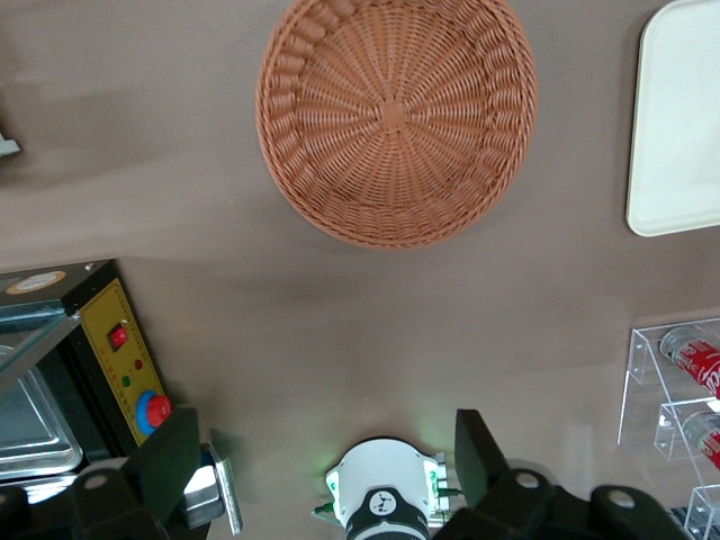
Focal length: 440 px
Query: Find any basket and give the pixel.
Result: x=395, y=118
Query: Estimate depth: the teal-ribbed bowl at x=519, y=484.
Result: no teal-ribbed bowl in this image
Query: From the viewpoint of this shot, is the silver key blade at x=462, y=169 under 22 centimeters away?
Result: no silver key blade in this image
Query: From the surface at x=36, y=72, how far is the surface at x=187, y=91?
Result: about 16.2 centimeters
